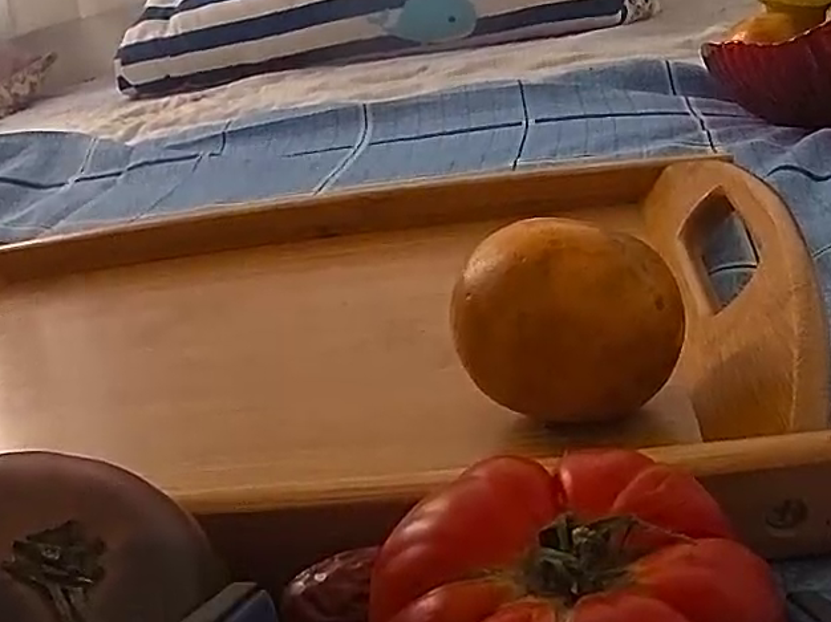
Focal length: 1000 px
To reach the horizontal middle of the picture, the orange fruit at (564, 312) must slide left.
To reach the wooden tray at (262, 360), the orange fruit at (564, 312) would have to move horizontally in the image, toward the left.
